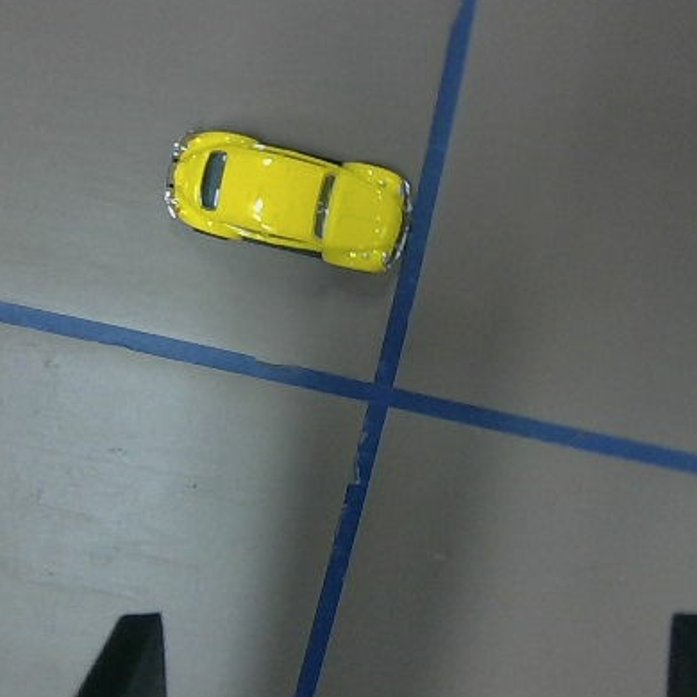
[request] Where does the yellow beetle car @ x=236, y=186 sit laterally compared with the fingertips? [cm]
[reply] 6.0 cm left.
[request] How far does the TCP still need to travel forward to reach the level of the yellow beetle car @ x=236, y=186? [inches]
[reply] 8.3 in or so.
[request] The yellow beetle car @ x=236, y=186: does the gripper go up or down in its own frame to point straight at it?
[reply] It's up in the gripper's frame.
